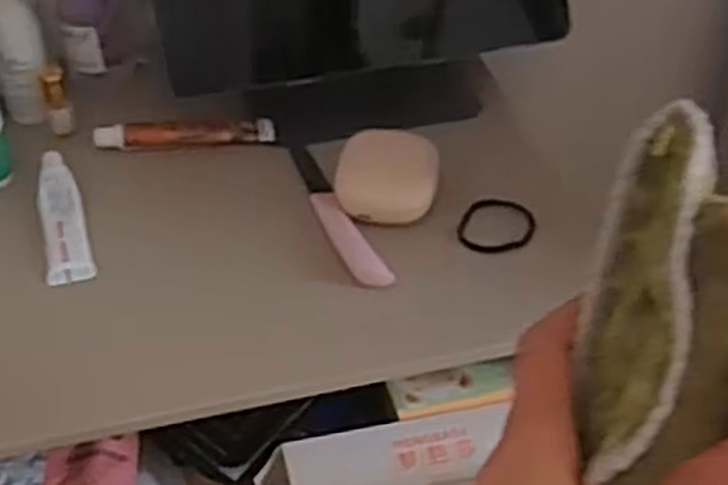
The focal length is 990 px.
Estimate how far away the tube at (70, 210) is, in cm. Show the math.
Opposite edges: (55, 151), (72, 285)
Physical size: about 8.9 cm
Apparent size = sqrt((72 - 55)^2 + (285 - 151)^2) = 135 px
Depth = focal length * physical size / apparent size = 990 * 8.9 / 135 = 65.3 cm
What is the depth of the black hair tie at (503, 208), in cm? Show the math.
Opposite edges: (455, 228), (537, 228)
Physical size: about 5.3 cm
Apparent size = 537 - 455 = 82 px
Depth = focal length * physical size / apparent size = 990 * 5.3 / 82 = 64.0 cm
